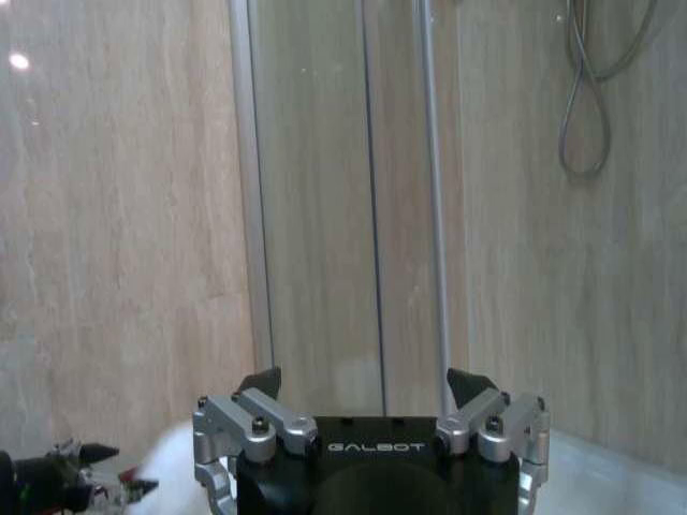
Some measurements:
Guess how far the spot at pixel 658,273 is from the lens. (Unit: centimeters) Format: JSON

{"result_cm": 85.9}

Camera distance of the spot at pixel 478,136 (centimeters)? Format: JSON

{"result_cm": 119.8}

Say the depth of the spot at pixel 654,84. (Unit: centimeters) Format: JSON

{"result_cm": 84.6}

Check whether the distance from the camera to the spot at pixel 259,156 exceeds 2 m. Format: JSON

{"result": false}

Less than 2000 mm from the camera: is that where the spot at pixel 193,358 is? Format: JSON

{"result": true}

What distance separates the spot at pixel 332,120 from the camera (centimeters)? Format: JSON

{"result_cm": 56.1}

